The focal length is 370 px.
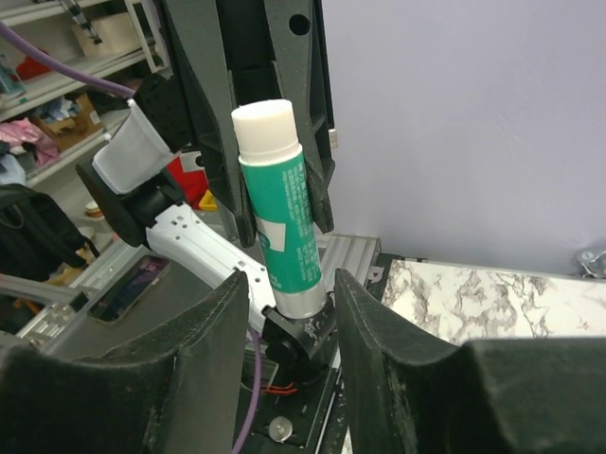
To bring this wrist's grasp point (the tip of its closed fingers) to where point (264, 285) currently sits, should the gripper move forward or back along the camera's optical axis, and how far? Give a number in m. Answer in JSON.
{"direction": "forward", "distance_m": 0.292}

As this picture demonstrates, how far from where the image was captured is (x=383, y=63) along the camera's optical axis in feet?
1.672

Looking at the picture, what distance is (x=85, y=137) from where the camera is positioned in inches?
79.93

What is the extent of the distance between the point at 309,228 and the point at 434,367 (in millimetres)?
80

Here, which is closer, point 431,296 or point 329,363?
point 329,363

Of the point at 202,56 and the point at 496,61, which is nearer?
the point at 202,56

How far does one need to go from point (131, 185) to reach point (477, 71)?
45.7cm

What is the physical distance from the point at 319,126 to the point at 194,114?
0.058m

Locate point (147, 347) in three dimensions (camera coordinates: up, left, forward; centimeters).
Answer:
(-2.3, 3.1, 7.3)

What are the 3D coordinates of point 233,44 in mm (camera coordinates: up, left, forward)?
(73, 29, 146)

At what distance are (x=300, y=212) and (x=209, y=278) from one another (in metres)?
0.381

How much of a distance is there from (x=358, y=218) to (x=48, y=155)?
1.809 m

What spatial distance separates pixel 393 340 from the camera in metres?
0.077

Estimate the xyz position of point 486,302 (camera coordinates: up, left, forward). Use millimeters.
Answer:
(-110, -273, 559)

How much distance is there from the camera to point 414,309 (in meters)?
0.571

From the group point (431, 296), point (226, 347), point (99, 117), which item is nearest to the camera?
point (226, 347)

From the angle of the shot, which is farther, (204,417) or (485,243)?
(485,243)

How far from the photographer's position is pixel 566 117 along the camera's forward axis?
1.556 ft

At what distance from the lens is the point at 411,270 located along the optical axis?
25.09 inches

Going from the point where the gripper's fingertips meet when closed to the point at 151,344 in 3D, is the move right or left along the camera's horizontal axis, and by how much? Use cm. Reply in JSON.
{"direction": "left", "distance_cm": 2.6}

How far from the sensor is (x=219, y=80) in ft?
0.429

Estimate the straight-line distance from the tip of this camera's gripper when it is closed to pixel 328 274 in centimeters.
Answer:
51.9

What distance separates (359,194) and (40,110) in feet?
6.322

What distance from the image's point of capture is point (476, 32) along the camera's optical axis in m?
0.449

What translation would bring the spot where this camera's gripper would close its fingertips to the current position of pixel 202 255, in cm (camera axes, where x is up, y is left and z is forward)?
(-1.3, 12.2, 31.0)

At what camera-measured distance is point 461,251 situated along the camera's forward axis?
66.2 cm

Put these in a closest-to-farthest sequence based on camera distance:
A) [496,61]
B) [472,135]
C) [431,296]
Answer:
[496,61] → [472,135] → [431,296]
